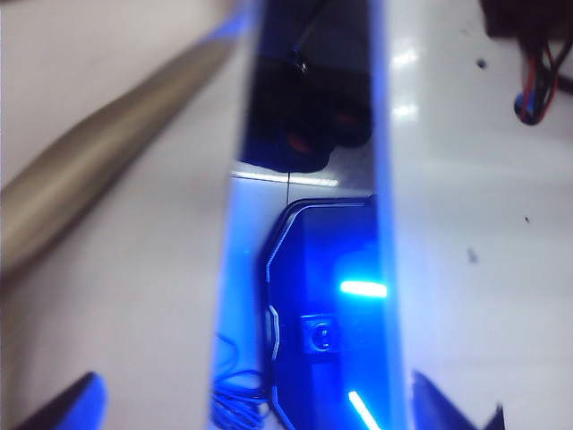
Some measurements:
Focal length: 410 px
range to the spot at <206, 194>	7.6 in
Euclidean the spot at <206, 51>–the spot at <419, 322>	6.9 in
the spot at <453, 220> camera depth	8.8 in
